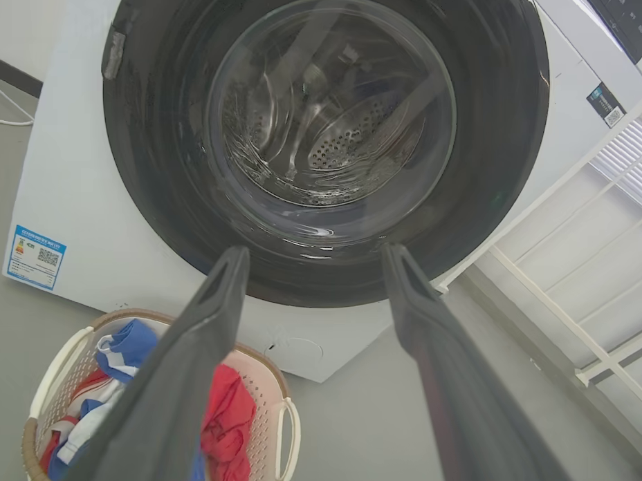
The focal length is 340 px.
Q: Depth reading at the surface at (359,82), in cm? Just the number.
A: 40.6
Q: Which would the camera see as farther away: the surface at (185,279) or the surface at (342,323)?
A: surface at (342,323)
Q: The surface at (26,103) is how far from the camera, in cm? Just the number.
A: 86.5
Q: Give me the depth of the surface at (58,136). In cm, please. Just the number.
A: 39.9
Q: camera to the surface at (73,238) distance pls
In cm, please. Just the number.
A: 48.6
